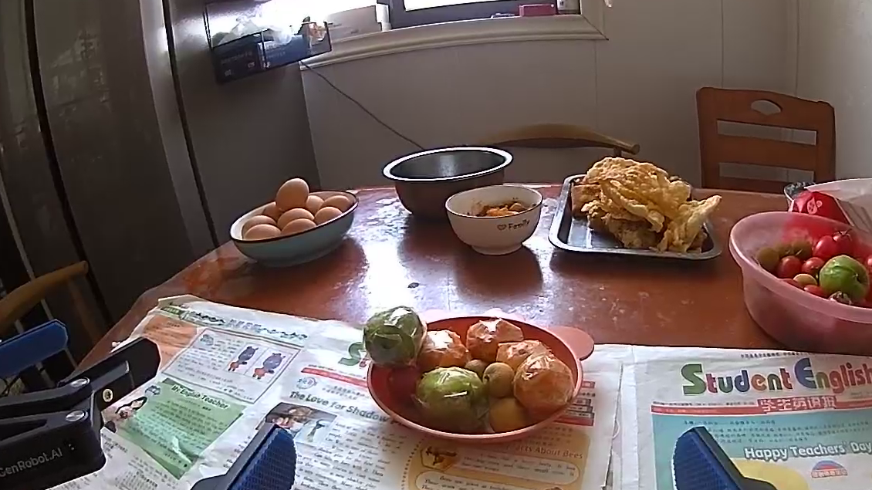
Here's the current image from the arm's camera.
The orange plate at [401, 410] is how far from the white bowl at [491, 235] (cm)? Answer: 25.8
Across, is the white bowl at [491, 235] bigger than 23 cm? Answer: no
Give me the range from the camera to the white bowl at [491, 235]. [cm] Answer: 52.8
